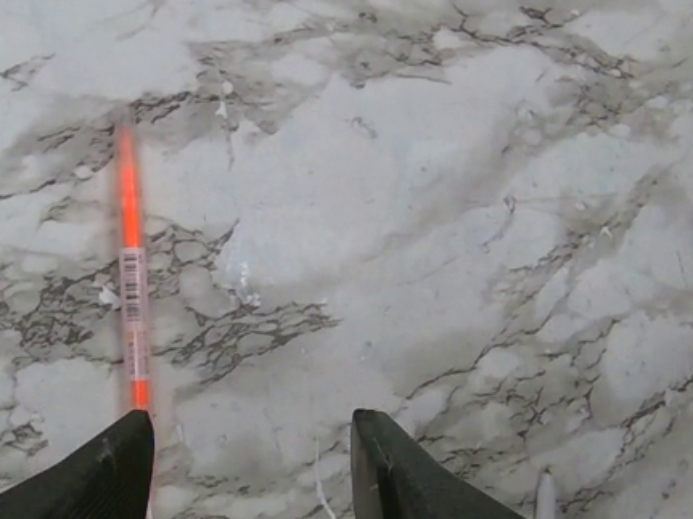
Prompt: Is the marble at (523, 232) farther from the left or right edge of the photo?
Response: left

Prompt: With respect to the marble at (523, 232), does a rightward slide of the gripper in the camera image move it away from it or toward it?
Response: toward it

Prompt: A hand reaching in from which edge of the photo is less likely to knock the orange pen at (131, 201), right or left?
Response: right

